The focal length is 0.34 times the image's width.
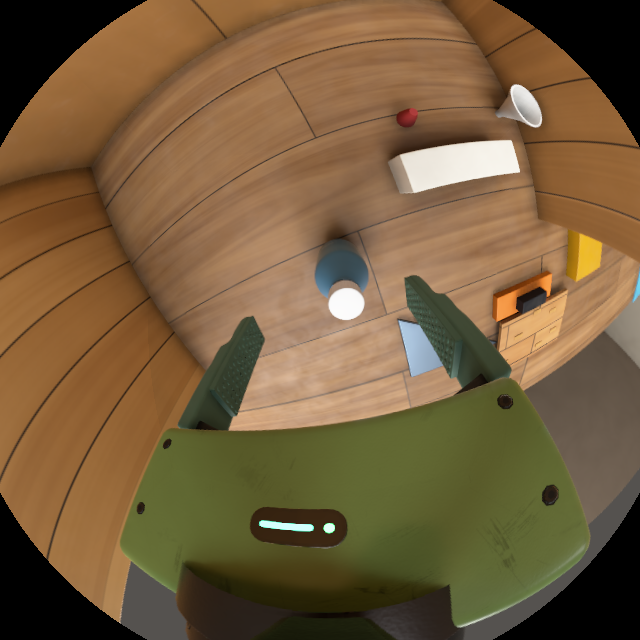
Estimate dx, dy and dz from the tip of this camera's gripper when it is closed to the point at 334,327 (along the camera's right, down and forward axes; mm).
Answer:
(16, 18, 185)

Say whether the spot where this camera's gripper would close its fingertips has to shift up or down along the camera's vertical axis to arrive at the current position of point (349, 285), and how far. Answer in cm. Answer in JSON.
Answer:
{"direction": "up", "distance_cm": 2.0}

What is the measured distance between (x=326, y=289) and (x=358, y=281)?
1.20 inches

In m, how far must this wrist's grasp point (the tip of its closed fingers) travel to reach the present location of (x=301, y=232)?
0.16

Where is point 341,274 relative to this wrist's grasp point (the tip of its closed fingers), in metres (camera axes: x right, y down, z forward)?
(0.012, -0.033, 0.041)

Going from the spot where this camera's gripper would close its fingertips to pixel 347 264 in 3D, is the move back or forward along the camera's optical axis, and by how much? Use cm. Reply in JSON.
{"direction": "forward", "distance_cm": 4.7}

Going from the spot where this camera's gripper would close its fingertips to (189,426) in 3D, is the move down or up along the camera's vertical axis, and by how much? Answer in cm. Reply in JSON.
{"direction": "down", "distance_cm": 5.0}

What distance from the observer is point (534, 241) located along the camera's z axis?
0.23 meters

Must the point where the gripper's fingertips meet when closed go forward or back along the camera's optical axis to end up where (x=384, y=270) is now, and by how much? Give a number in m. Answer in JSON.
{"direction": "forward", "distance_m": 0.135}

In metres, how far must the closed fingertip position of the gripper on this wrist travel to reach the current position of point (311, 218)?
0.16

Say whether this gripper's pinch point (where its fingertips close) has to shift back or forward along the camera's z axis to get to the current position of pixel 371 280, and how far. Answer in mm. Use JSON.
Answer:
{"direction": "forward", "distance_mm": 144}

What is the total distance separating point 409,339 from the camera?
0.33 m

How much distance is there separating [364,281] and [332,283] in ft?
0.12

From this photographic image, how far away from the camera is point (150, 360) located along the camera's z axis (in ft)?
0.91

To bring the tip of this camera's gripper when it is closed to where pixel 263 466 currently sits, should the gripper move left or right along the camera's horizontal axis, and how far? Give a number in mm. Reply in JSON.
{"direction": "left", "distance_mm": 19}

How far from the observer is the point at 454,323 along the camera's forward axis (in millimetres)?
79

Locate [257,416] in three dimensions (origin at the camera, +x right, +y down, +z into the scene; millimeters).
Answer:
(-147, 227, 468)

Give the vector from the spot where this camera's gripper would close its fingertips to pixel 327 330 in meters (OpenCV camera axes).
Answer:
(0.005, 0.022, 0.188)

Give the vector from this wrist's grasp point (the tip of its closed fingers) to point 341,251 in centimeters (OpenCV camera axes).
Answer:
(1.4, -5.9, 5.6)

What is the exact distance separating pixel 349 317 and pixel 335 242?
0.11 metres
